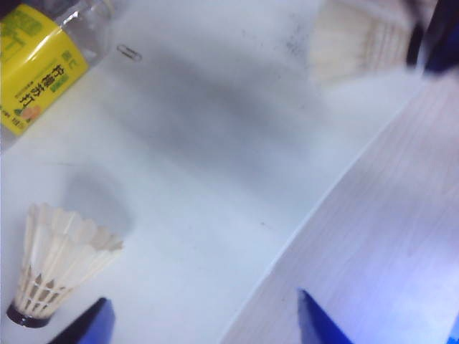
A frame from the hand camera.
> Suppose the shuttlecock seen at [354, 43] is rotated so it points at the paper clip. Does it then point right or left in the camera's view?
left
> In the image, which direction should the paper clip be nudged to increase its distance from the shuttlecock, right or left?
left
